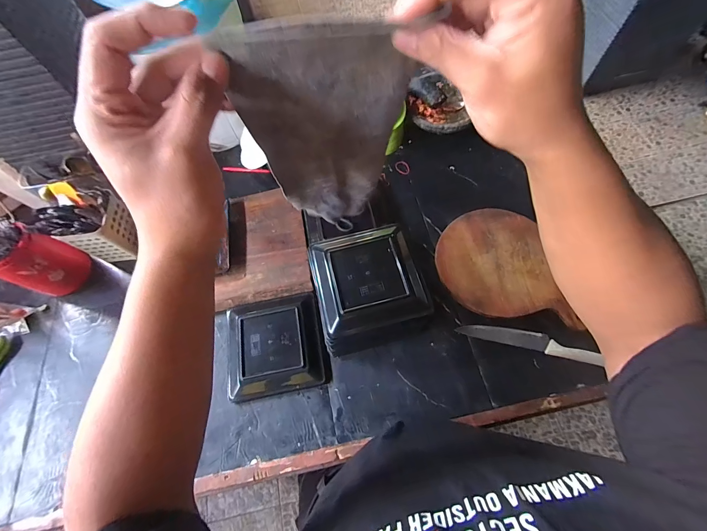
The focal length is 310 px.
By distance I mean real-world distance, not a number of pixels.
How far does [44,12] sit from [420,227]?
869 mm

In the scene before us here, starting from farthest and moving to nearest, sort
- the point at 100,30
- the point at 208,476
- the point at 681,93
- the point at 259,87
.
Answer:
the point at 681,93
the point at 208,476
the point at 259,87
the point at 100,30

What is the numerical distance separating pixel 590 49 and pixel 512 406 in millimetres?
2167

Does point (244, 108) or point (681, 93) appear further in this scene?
point (681, 93)

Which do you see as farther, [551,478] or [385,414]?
[385,414]

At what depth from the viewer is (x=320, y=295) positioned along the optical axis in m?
0.579

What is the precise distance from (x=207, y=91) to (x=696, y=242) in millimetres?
2220

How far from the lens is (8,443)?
1.966 ft

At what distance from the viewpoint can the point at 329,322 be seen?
0.556m

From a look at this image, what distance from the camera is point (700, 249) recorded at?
1526 millimetres

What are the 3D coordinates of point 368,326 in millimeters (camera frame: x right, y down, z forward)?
(27, 108, 558)

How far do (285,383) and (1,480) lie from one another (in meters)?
0.545

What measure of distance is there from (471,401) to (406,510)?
1.288 ft

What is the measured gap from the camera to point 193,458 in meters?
0.291

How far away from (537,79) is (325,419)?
60.1 cm

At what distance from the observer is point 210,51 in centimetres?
18.9

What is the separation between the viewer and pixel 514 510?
0.743ft

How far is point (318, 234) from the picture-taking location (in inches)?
28.22

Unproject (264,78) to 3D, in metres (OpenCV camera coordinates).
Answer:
(-0.061, -0.128, 0.214)

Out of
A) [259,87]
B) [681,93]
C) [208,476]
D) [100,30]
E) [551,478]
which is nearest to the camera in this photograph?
[100,30]

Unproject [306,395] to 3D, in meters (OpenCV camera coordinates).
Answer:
(-0.092, 0.255, 0.617)

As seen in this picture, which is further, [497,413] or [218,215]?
[497,413]

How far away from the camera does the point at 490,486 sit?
10.02 inches
